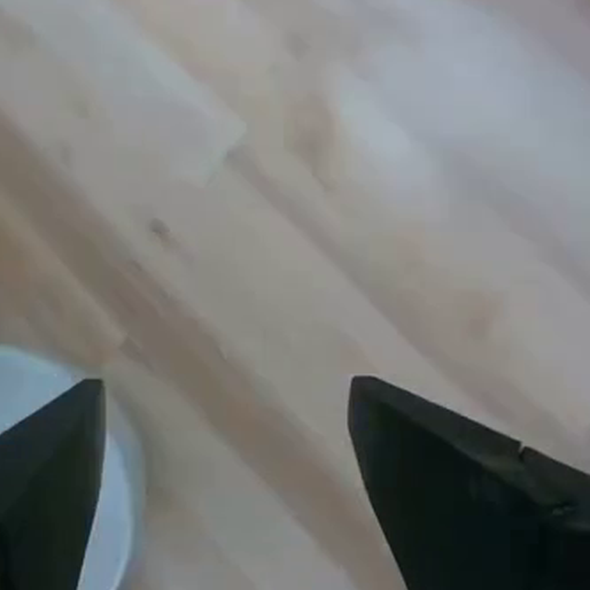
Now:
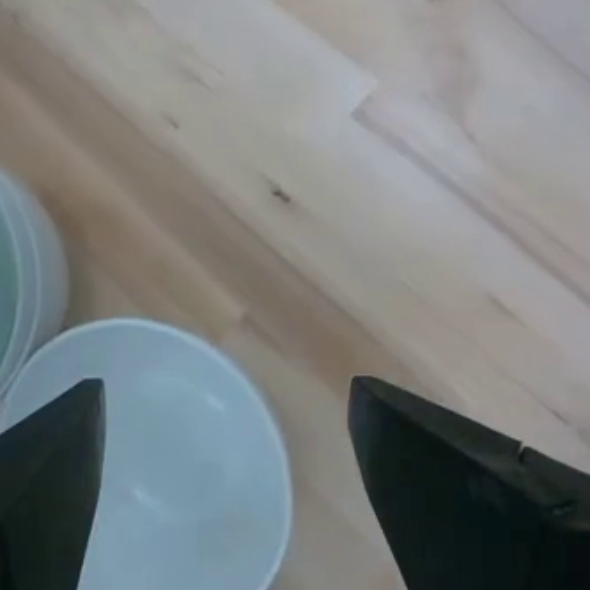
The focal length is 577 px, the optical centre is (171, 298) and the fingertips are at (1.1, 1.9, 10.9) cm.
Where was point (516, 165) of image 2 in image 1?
[366, 218]
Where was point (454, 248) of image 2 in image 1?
[310, 291]
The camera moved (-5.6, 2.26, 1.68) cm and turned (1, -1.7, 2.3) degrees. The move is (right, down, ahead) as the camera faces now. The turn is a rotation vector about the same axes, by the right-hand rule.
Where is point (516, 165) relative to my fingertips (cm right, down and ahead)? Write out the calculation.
Same point in image 1: (366, 218)
Lens distortion: small
With the camera's turn undone = (366, 218) rotated by (-1, 1.7, -2.3) degrees = (382, 219)
Disparity in x = 382 - 516 = -134 px
Pixels from centre = 382 - 171 = 211 px
Depth = (focal length × move right - pixels from centre × move ahead) / disparity = (577 × (-5.6) - 211 × 1.68) / (-134) = (-3231.2 - 354.48) / (-134) = -3585.68 / (-134) = 26.8 cm
Right of the camera = (x - centre x) × depth / focal length = (516 - 171) × 26.8 / 577 = 16.0 cm
Down from the camera = (y - centre y) × depth / focal length = (165 - 298) × 26.8 / 577 = -6.2 cm
From the fingertips = (right, down, depth) - fingertips = (16.0, -6.2, 26.8) - (1.1, 1.9, 10.9) = (14.9, -8.1, 15.9) cm
If I closed now, would that point be between the fingertips? no
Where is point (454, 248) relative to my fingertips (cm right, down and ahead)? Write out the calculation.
Same point in image 1: (310, 291)
Lens distortion: small
With the camera's turn undone = (310, 291) rotated by (-1, 1.7, -2.3) degrees = (328, 295)
Disparity in x = 328 - 454 = -126 px
Pixels from centre = 328 - 171 = 157 px
Depth = (focal length × move right - pixels from centre × move ahead) / disparity = (577 × (-5.6) - 157 × 1.68) / (-126) = (-3231.2 - 263.76) / (-126) = -3494.96 / (-126) = 27.7 cm
Right of the camera = (x - centre x) × depth / focal length = (454 - 171) × 27.7 / 577 = 13.6 cm
Down from the camera = (y - centre y) × depth / focal length = (248 - 298) × 27.7 / 577 = -2.4 cm
From the fingertips = (right, down, depth) - fingertips = (13.6, -2.4, 27.7) - (1.1, 1.9, 10.9) = (12.5, -4.3, 16.8) cm
If I closed now, would that point be between the fingertips? no
